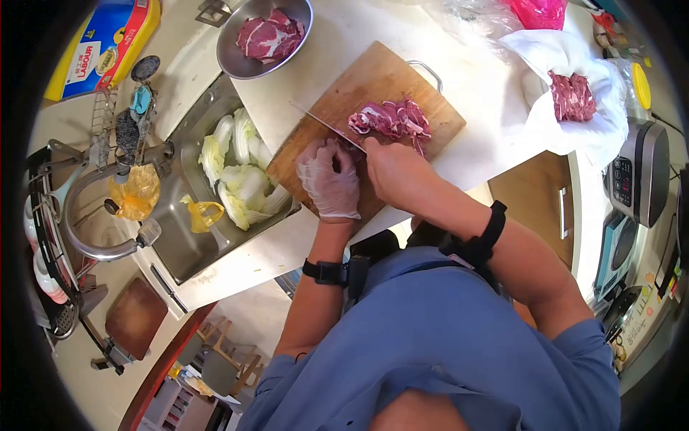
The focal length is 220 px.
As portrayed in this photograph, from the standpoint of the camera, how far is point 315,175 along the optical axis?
0.324 meters

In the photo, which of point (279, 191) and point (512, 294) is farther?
point (279, 191)

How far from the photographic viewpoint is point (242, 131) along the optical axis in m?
0.457

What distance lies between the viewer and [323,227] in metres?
0.356

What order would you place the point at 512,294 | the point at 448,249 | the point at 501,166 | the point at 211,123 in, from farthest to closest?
the point at 211,123, the point at 501,166, the point at 448,249, the point at 512,294

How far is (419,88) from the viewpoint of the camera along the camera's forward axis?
31.9 cm

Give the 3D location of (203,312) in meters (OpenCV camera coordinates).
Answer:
(-0.638, 0.388, 0.690)

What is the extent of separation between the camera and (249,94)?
13.96 inches

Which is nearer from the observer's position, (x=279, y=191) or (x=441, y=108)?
(x=441, y=108)

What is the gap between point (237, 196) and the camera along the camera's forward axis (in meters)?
0.537

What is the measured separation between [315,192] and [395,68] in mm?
249

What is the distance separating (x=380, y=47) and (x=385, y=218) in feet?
1.040

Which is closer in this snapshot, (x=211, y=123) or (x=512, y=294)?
(x=512, y=294)

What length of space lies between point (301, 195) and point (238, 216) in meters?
0.264

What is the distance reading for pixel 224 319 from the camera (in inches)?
72.45

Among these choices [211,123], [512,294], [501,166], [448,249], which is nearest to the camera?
[512,294]

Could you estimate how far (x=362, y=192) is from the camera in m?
0.394

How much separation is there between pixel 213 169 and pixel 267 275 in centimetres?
32.9

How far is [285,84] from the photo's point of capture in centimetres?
34.2

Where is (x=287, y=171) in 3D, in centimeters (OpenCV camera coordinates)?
(-12.8, -8.7, 38.6)

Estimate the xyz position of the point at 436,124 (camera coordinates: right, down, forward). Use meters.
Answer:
(0.135, -0.161, 0.338)

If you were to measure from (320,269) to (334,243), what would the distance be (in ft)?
0.153

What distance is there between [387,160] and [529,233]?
0.207m
